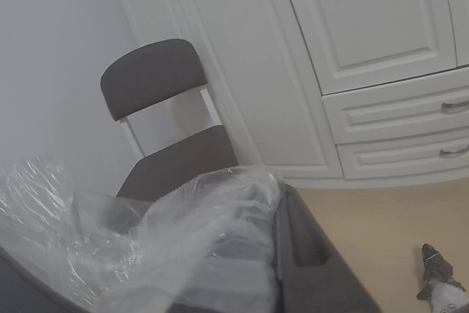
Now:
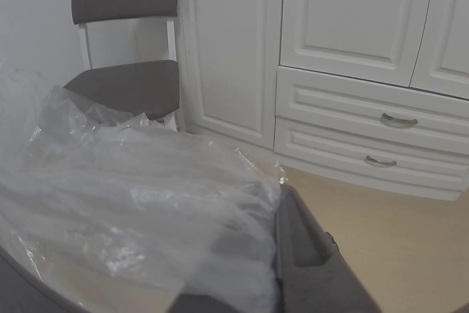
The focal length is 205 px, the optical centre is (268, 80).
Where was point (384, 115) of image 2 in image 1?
[443, 105]
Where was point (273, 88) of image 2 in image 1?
[323, 118]
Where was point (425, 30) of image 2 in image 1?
[450, 4]
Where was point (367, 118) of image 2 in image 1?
[428, 114]
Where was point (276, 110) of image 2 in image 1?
[334, 139]
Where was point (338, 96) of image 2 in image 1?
[391, 104]
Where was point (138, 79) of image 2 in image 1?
[192, 155]
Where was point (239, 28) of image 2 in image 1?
[270, 74]
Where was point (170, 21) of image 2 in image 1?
[203, 89]
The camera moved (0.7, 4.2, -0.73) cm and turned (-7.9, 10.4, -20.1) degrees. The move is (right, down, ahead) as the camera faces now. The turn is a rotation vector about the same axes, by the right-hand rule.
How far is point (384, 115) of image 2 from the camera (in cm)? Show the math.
In image 1: (443, 105)
Lens distortion: too large to triangulate
Depth ≈ 55.7 cm
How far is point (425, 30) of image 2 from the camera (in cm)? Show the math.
In image 1: (450, 4)
Lens distortion: too large to triangulate
Depth ≈ 45.5 cm
